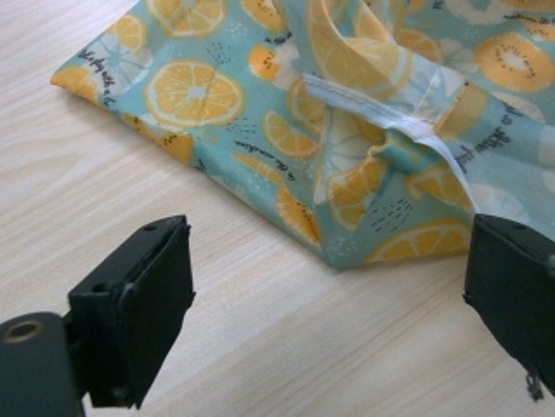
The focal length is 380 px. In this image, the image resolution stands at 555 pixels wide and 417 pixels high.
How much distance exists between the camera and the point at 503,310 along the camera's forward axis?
71mm

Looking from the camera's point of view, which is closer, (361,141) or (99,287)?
(99,287)

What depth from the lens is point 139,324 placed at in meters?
0.073

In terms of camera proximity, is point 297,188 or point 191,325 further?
point 297,188

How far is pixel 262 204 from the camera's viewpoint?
0.603 feet

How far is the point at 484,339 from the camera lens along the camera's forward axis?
15.3 centimetres

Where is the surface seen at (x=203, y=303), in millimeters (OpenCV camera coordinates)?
(-32, 42, 169)

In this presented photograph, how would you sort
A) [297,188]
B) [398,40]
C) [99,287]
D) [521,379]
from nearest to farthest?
[99,287]
[521,379]
[297,188]
[398,40]

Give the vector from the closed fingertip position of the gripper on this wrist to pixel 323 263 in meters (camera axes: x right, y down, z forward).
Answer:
(0.005, 0.018, 0.061)

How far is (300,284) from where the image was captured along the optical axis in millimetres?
170

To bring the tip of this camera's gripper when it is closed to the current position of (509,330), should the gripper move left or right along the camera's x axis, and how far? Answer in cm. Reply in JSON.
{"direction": "right", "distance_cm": 2.9}

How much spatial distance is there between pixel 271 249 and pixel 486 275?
0.367ft

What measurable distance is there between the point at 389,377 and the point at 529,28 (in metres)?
0.231

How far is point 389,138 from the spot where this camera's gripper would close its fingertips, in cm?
4.5

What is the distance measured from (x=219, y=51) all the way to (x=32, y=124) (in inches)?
4.46

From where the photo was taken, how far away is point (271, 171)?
0.193 meters

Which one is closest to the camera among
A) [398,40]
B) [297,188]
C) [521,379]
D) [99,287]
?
[99,287]

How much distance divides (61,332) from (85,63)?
196 millimetres

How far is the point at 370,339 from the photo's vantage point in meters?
0.157

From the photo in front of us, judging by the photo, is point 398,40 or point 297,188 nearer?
point 297,188

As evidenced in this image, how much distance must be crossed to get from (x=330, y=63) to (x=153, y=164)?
0.351 ft

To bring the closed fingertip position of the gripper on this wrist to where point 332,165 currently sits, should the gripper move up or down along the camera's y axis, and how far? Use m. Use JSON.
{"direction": "up", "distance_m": 0.025}

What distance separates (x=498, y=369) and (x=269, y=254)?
0.108 meters

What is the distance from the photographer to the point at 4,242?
0.614ft

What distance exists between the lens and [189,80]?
21.8 cm

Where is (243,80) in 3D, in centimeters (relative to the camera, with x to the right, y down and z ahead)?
(-1.9, -7.4, 21.9)

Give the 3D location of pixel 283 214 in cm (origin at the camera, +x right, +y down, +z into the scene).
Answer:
(0.3, 0.3, 18.1)
